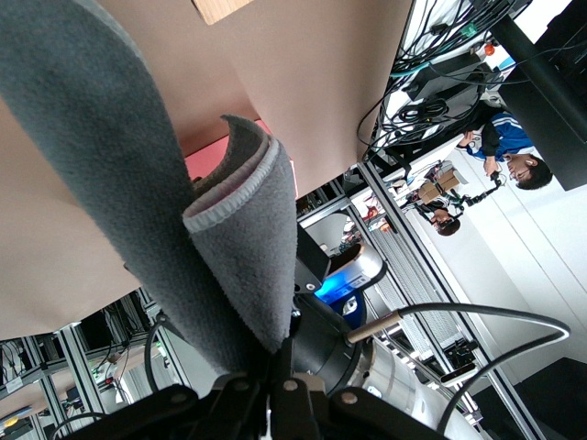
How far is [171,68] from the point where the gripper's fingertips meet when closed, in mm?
402

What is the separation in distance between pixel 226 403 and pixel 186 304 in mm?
42

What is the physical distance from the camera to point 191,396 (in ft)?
0.362

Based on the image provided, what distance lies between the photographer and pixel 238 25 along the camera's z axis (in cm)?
43.3

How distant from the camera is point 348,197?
1862 millimetres

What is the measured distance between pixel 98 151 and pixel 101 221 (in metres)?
0.024

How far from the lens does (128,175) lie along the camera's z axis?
0.397 feet

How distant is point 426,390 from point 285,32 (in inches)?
18.22

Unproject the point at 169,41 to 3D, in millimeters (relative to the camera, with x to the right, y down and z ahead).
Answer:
(-145, -208, 403)

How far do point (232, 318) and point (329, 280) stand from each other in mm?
195

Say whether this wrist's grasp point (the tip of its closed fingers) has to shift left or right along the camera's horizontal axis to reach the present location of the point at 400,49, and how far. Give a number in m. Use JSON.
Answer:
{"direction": "right", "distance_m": 0.219}

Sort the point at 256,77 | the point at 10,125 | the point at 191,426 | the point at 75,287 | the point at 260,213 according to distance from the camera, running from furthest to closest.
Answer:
the point at 75,287 → the point at 256,77 → the point at 10,125 → the point at 260,213 → the point at 191,426

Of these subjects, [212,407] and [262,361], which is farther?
[262,361]

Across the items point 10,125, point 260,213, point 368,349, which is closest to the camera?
point 260,213

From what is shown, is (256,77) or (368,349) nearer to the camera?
(368,349)

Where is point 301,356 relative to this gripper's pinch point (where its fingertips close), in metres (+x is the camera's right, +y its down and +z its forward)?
(0.014, 0.034, 0.094)

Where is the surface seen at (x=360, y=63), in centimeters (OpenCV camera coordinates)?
(12.0, -29.8, 65.8)

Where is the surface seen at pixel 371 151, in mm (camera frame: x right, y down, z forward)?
(260, -249, 1223)

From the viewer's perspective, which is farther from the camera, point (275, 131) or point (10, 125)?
point (275, 131)

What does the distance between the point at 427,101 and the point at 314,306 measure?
0.899 metres

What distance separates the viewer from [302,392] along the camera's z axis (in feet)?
0.373

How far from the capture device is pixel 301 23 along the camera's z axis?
485mm

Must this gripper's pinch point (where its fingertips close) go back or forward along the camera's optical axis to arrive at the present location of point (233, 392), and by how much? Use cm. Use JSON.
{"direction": "back", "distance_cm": 5.1}

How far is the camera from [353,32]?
0.564 meters

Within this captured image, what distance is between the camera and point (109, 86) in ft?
0.376

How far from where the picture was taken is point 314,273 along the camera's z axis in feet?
0.931

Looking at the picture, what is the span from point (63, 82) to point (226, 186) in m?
0.059
